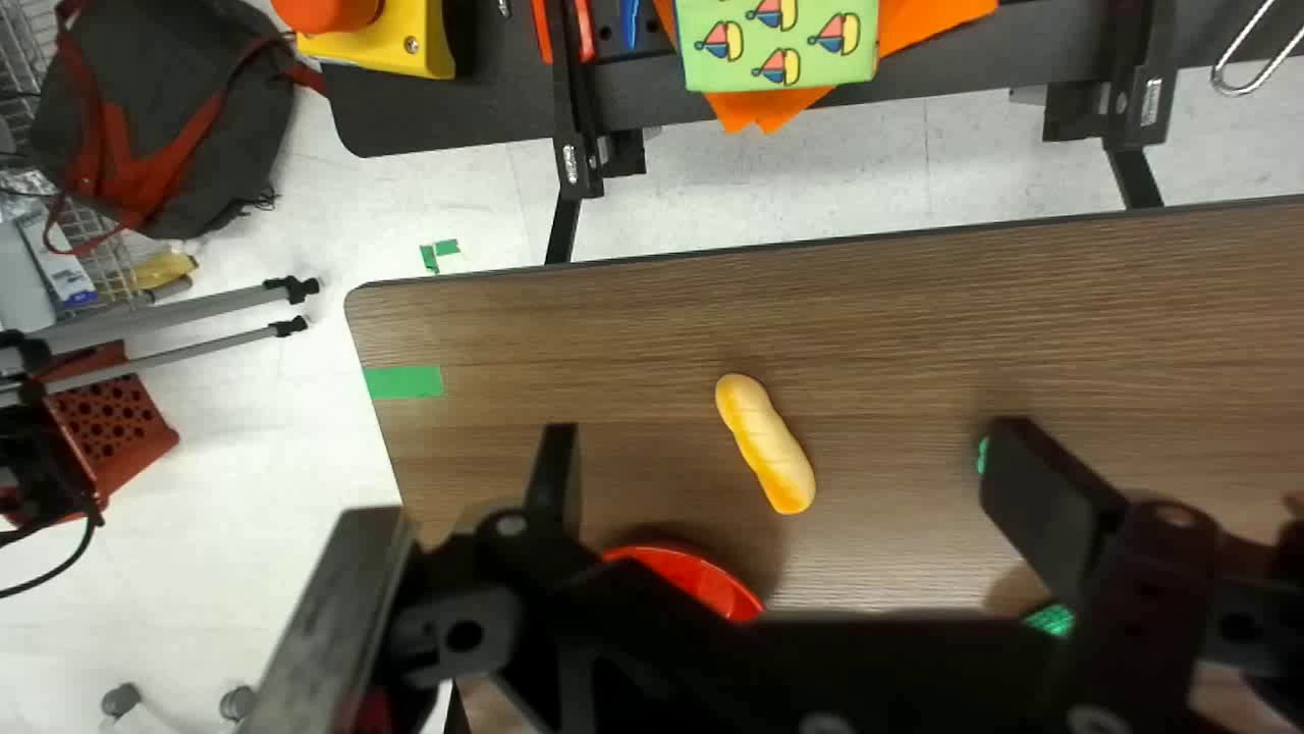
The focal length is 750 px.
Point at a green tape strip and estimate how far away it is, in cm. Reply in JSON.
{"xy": [395, 383], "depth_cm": 52.1}
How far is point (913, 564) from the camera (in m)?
0.497
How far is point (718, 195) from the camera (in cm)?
107.2
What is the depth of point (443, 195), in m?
1.171
